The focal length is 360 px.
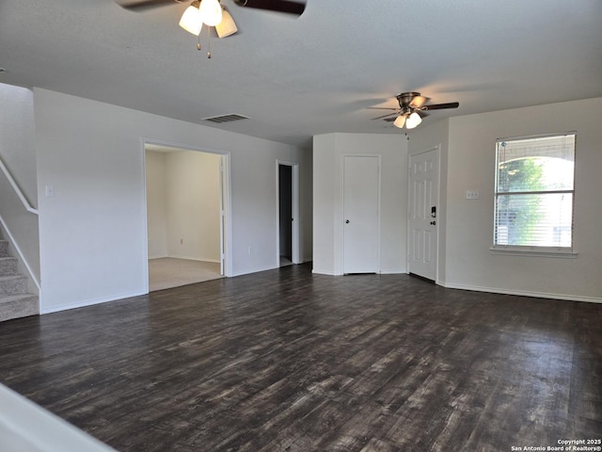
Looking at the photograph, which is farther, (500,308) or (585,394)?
(500,308)

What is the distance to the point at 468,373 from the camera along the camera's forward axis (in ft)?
8.27

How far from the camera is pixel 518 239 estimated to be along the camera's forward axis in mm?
4793

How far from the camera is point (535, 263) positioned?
15.4 feet

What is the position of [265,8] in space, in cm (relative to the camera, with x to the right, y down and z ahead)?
(-19, -117, 196)

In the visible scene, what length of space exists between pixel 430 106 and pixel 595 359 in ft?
8.87

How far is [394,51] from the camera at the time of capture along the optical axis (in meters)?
2.92

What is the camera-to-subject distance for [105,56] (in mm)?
3021

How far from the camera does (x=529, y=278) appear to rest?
4.74m

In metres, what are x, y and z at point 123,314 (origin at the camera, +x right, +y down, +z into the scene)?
(-1.96, 0.97, 4.01)

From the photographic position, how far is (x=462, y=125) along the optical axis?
199 inches

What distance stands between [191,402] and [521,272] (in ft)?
14.5

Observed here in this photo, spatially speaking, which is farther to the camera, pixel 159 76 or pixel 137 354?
pixel 159 76

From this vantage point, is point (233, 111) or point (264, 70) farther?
point (233, 111)

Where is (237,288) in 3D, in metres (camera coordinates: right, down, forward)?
(-0.92, 0.91, 5.29)

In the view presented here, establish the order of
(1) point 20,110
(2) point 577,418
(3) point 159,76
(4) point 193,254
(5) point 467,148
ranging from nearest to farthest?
(2) point 577,418 < (3) point 159,76 < (1) point 20,110 < (5) point 467,148 < (4) point 193,254

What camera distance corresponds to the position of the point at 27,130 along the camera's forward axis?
13.1 feet

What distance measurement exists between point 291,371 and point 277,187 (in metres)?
4.94

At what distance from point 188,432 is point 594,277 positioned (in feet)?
15.9

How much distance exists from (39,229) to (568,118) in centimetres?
628

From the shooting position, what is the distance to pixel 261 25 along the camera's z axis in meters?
2.50

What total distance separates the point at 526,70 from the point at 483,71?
397 millimetres

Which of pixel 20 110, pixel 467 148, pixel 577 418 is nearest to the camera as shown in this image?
pixel 577 418
